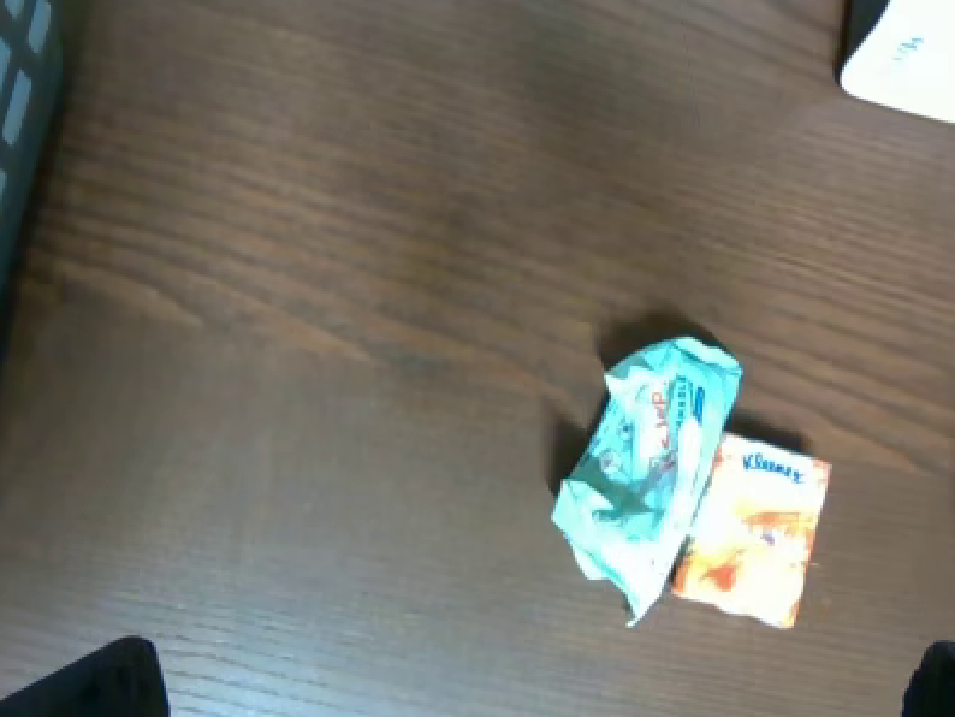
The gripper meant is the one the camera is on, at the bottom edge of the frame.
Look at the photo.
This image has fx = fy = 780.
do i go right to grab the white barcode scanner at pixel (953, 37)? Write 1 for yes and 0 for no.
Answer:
1
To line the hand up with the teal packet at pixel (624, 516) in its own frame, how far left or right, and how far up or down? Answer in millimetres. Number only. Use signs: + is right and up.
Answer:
37, -100
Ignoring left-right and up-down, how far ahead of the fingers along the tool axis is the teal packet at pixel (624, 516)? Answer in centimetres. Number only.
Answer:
18.8
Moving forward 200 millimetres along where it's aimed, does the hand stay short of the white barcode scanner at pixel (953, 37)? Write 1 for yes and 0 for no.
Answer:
1
